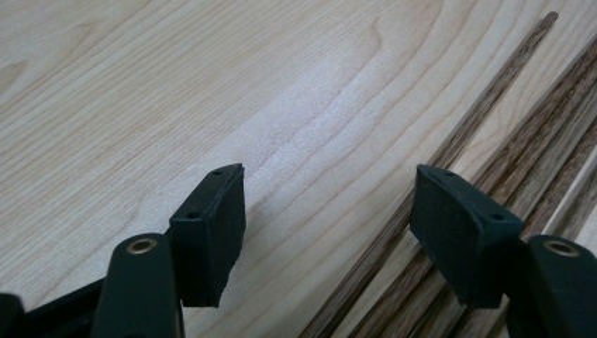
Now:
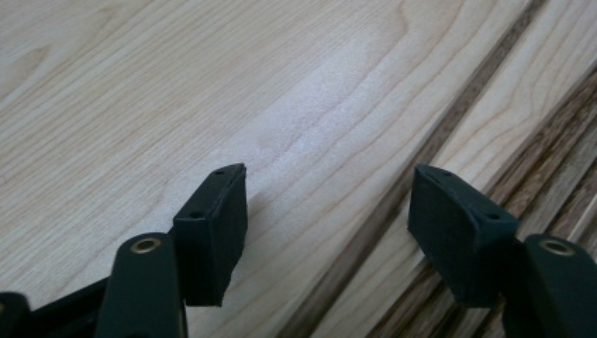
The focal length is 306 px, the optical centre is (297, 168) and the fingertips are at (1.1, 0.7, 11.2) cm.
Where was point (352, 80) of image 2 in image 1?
[327, 96]
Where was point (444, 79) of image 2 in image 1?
[416, 94]
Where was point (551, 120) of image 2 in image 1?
[516, 135]
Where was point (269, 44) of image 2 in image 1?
[247, 59]
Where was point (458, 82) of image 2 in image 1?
[429, 97]
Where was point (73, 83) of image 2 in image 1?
[50, 99]
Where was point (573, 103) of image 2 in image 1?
[537, 118]
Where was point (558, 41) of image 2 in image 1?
[524, 58]
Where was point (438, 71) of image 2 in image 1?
[410, 86]
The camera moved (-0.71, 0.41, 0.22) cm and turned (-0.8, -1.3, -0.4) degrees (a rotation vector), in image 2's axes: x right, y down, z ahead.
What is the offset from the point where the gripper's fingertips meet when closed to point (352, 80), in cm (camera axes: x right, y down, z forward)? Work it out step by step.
In image 1: (327, 96)
Lens distortion: small
Corrected for the turn = (327, 96) rotated by (0.8, 1.3, 0.4) degrees = (335, 92)
Shift in x = 335 - 352 = -17 px
Pixels from centre = 335 - 297 = 38 px
Depth = (focal length · move right - pixels from centre · move ahead) / shift = (306 · (-0.71) - 38 · 0.22) / (-17) = (-217.26 - 8.36) / (-17) = -225.62 / (-17) = 13.3 cm
Right of the camera = (x - centre x) · depth / focal length = (352 - 297) · 13.3 / 306 = 2.4 cm
Down from the camera = (y - centre y) · depth / focal length = (80 - 168) · 13.3 / 306 = -3.8 cm
From the fingertips = (right, down, depth) - fingertips = (2.4, -3.8, 13.3) - (1.1, 0.7, 11.2) = (1.3, -4.5, 2.1) cm
Is that point where the fingertips would close? no
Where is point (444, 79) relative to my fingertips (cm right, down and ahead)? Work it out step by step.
In image 1: (416, 94)
Lens distortion: small
Corrected for the turn = (416, 94) rotated by (0.8, 1.3, 0.4) degrees = (425, 90)
Shift in x = 425 - 444 = -19 px
Pixels from centre = 425 - 297 = 128 px
Depth = (focal length · move right - pixels from centre · move ahead) / shift = (306 · (-0.71) - 128 · 0.22) / (-19) = (-217.26 - 28.16) / (-19) = -245.42 / (-19) = 12.9 cm
Right of the camera = (x - centre x) · depth / focal length = (444 - 297) · 12.9 / 306 = 6.2 cm
Down from the camera = (y - centre y) · depth / focal length = (79 - 168) · 12.9 / 306 = -3.8 cm
From the fingertips = (right, down, depth) - fingertips = (6.2, -3.8, 12.9) - (1.1, 0.7, 11.2) = (5.1, -4.5, 1.7) cm
Is that point where the fingertips would close? no
